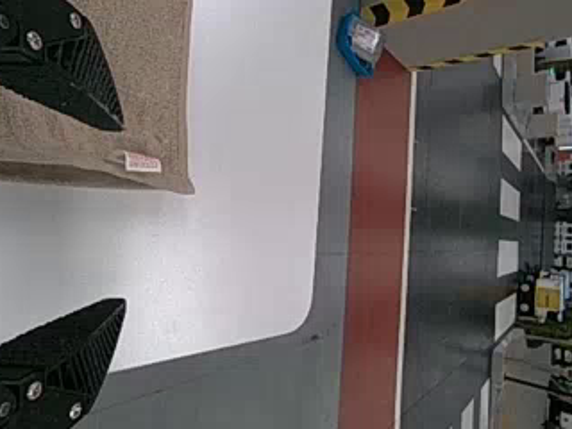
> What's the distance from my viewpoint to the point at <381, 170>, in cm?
I'd estimate 255.3 cm.
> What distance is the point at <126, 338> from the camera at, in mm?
It's 275 mm away.
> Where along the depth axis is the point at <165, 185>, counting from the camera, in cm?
Depth: 29.2 cm.
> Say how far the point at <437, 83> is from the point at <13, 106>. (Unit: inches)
roughly 147.2 in
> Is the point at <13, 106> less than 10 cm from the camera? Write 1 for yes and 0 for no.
0
